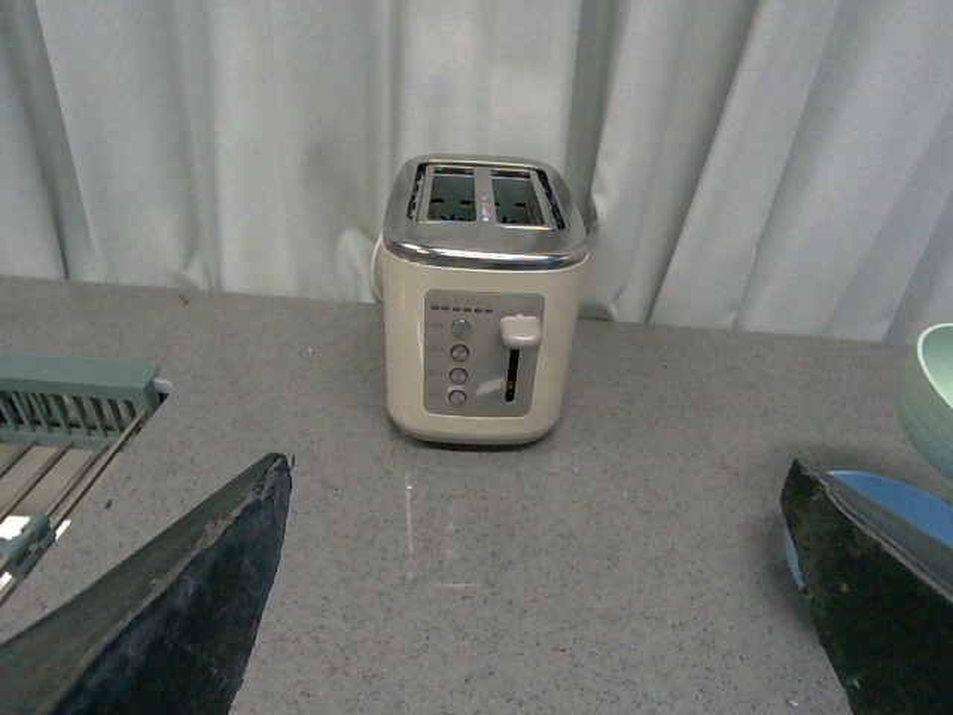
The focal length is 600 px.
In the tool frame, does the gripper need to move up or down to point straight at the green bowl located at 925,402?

down

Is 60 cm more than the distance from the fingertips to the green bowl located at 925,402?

yes

